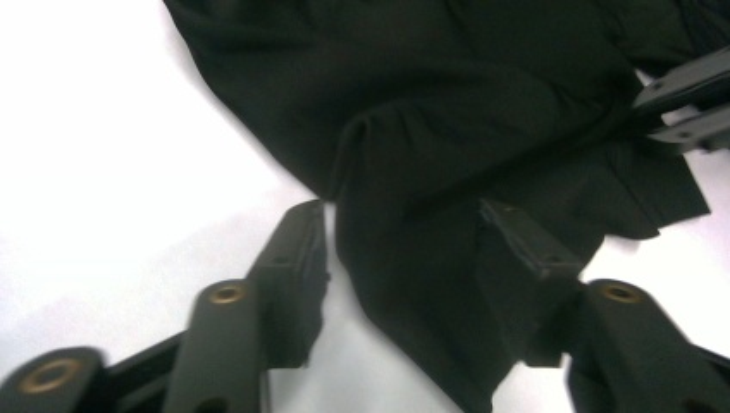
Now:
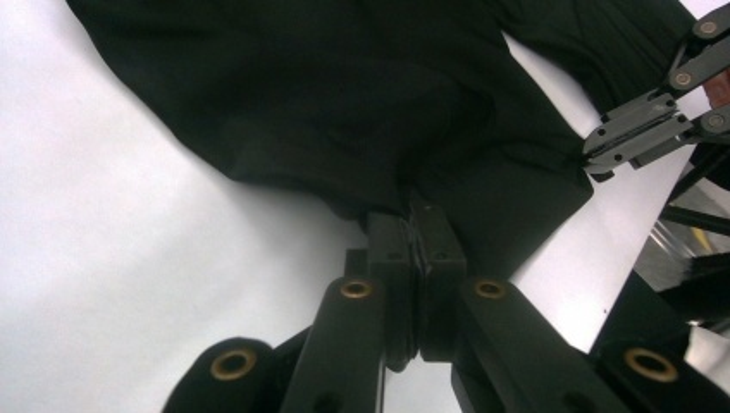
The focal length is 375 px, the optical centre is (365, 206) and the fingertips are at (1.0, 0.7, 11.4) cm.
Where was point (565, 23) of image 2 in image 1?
[674, 36]
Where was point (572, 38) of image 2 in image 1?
[683, 53]
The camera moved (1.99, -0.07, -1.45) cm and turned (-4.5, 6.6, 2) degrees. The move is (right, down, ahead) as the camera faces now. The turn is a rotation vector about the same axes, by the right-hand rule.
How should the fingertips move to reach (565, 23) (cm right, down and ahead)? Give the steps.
In image 1: (674, 36)
Lens distortion: small
Corrected for the turn = (674, 36) rotated by (4.5, -6.6, -2) degrees = (611, 5)
Disparity in x = 611 − 565 = 46 px
Pixels from centre = 611 − 365 = 246 px
Depth = (focal length × move right − pixels from centre × move ahead) ÷ disparity = (375 × 1.99 − 246 × (-1.45)) ÷ 46 = (746.25 − (-356.7)) ÷ 46 = 1102.95 ÷ 46 = 24.0 cm
Right of the camera ≈ 13.0 cm
Down from the camera ≈ -11.8 cm
From the fingertips = (right, down, depth) − fingertips = (13.0, -11.8, 24.0) − (1.0, 0.7, 11.4) = (12.0, -12.5, 12.6) cm
If I closed now, would that point be between the fingertips? no
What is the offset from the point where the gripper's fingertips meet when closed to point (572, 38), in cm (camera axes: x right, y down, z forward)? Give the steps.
In image 1: (683, 53)
Lens distortion: small
Corrected for the turn = (683, 53) rotated by (4.5, -6.6, -2) degrees = (619, 22)
Disparity in x = 619 − 572 = 47 px
Pixels from centre = 619 − 365 = 254 px
Depth = (focal length × move right − pixels from centre × move ahead) ÷ disparity = (375 × 1.99 − 254 × (-1.45)) ÷ 47 = (746.25 − (-368.3)) ÷ 47 = 1114.55 ÷ 47 = 23.7 cm
Right of the camera ≈ 13.3 cm
Down from the camera ≈ -10.7 cm
From the fingertips = (right, down, depth) − fingertips = (13.3, -10.7, 23.7) − (1.0, 0.7, 11.4) = (12.3, -11.4, 12.3) cm
If I closed now, would that point be between the fingertips? no
